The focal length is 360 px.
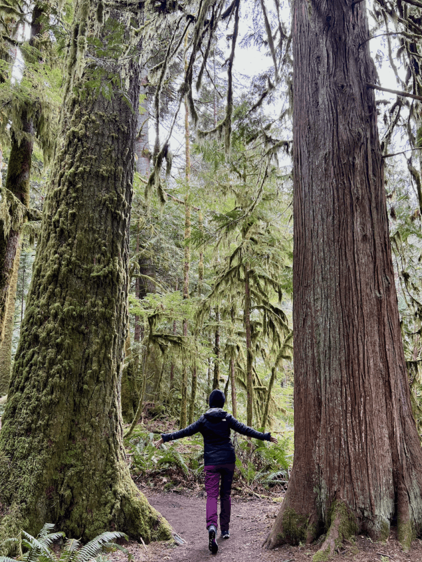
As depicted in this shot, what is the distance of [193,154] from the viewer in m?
9.01

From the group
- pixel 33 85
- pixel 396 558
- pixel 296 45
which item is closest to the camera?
pixel 396 558

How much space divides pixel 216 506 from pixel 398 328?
2.89 metres

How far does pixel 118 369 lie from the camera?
13.9 feet

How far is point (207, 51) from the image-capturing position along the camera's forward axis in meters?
4.26

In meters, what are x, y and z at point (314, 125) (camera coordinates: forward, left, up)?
(4.01, -1.17, 1.77)

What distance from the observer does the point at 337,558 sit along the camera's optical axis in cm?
285

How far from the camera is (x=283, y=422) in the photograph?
501 inches

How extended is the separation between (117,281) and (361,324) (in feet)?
9.07

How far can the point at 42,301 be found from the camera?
4.05 meters

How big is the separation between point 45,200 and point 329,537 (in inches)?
185

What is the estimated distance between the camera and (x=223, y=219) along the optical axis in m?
7.87

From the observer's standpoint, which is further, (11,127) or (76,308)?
(11,127)

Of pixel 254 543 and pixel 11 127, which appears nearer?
pixel 254 543

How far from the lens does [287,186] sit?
8204mm

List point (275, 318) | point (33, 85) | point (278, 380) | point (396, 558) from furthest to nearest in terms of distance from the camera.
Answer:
point (278, 380) → point (275, 318) → point (33, 85) → point (396, 558)

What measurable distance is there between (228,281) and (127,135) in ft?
16.0

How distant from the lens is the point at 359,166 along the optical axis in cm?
375

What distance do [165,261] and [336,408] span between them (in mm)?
11289

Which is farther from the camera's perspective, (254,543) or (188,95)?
(188,95)

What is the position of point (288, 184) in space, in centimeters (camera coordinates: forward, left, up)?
(796, -174, 217)

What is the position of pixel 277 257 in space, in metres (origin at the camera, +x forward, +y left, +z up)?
(8.63, -1.61, 0.58)

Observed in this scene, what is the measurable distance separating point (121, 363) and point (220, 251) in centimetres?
674
